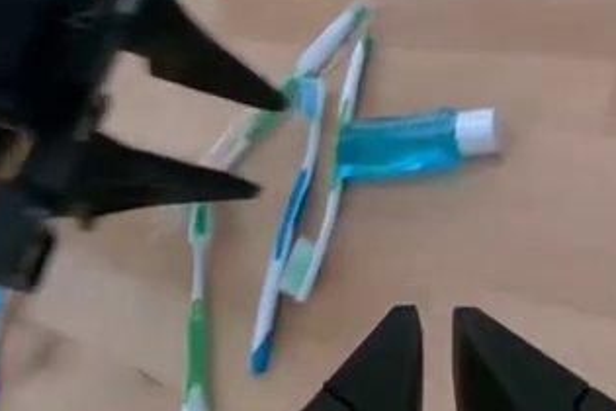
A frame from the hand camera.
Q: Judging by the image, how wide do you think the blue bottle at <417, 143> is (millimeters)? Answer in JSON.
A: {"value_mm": 31}
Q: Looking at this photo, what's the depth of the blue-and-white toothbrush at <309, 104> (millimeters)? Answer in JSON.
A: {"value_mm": 403}
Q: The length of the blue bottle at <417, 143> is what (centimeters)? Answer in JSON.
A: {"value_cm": 9.1}
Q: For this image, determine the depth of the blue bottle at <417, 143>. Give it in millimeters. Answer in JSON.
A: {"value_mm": 337}
